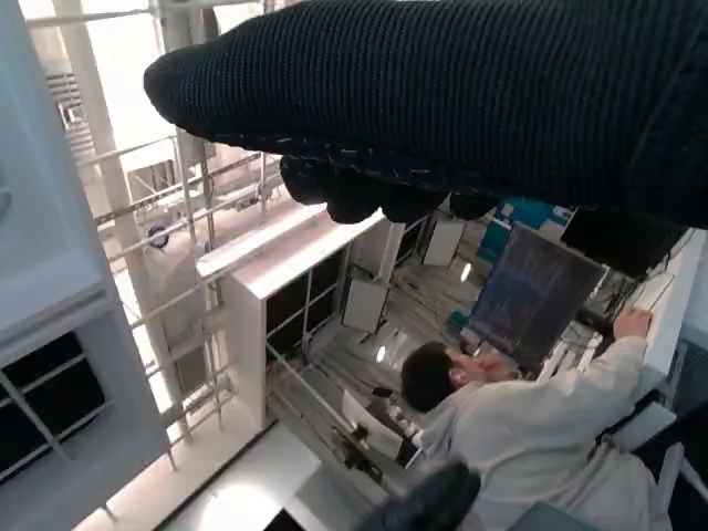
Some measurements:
Report the depth value at the glove near (x=465, y=101). Use m.
0.063 m
Give the 3D distance separating the glove near (x=465, y=101) and the spot at (x=335, y=72). Use m.
0.021 m
Tell me how far it is between the spot at (x=460, y=118) and the spot at (x=367, y=22). Use m.
0.021 m
distance from camera to the spot at (x=153, y=82) in m?
0.087 m
Check: the spot at (x=367, y=22) nearer than 0.1 m to camera? (yes/no)
yes
I need to know: is the spot at (x=335, y=72) nearer the camera than the spot at (x=481, y=458) is? (yes/no)
yes
Report the depth value at the spot at (x=262, y=51). Use m.
0.075 m
Report the depth value at the spot at (x=460, y=118). Use m.
0.063 m
